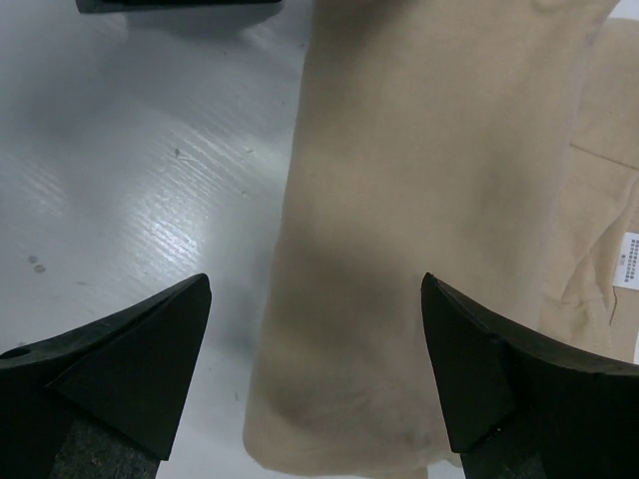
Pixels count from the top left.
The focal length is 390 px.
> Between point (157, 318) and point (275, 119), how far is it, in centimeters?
About 11.0 cm
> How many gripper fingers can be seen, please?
Two gripper fingers.
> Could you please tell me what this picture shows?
It shows a close view of tan fabric on a pale grey surface, with two dark gripper fingers in the foreground.
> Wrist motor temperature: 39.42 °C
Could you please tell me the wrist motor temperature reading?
The wrist motor temperature is 39.42 °C.
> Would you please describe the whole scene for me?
A piece of tan cloth lies on a shiny, pale grey surface with a few small marks, and more tan fabric with a white label is at the right. Two dark gripper fingers reach in from the lower left and lower right. Part of a black object is visible at the top left.
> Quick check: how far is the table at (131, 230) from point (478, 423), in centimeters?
About 16.1 cm
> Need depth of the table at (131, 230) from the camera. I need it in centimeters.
About 18.0 cm
